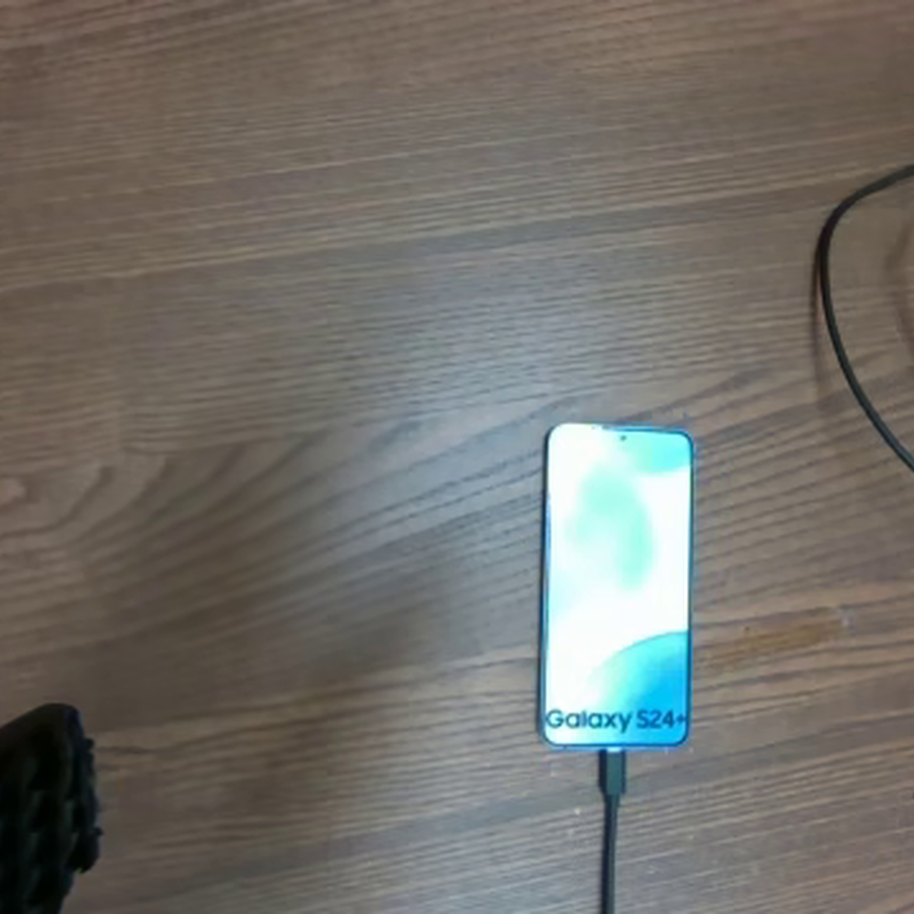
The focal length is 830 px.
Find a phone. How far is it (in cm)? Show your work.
Location: (618, 582)
Endpoints: (614, 745), (620, 428)
Apparent span = sqrt((620 - 614)**2 + (745 - 428)**2) = 317 px
True span ~ 15.7 cm
Distance from the camera = focal length * true span / apparent span = 830 * 15.7 / 317 = 41.1 cm
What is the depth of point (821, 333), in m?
0.447
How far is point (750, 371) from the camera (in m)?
0.439
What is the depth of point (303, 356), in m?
0.408
